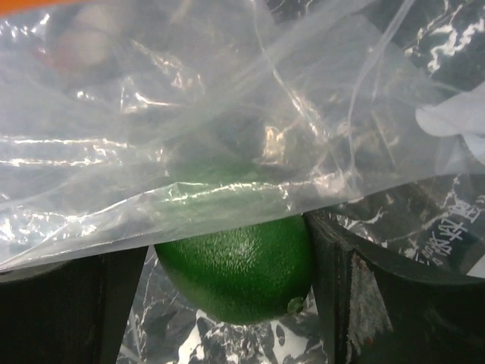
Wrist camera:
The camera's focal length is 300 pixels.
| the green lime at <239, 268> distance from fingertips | 4.3 cm |
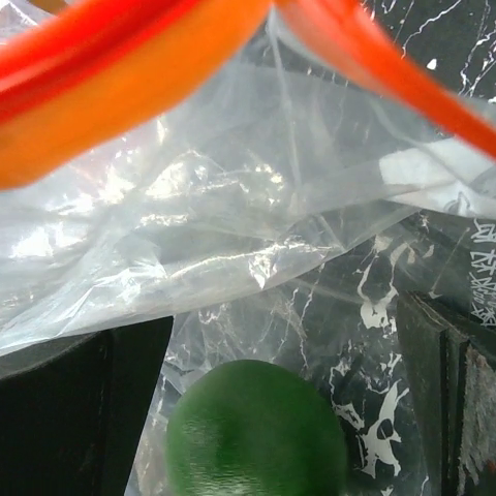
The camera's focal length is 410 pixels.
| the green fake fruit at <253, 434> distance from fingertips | 4.8 cm |
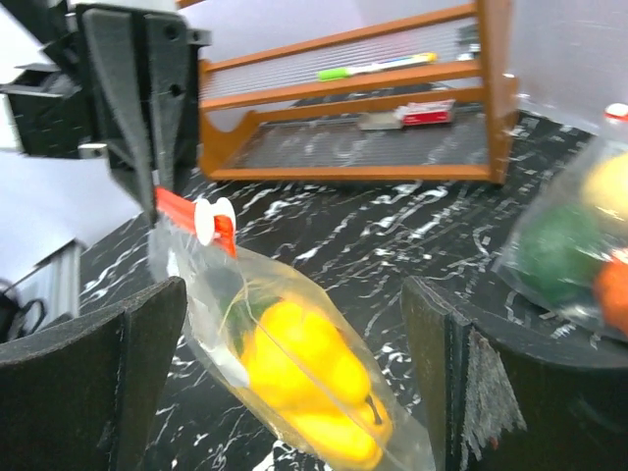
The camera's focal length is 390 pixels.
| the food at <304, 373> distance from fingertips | 12.5 cm |
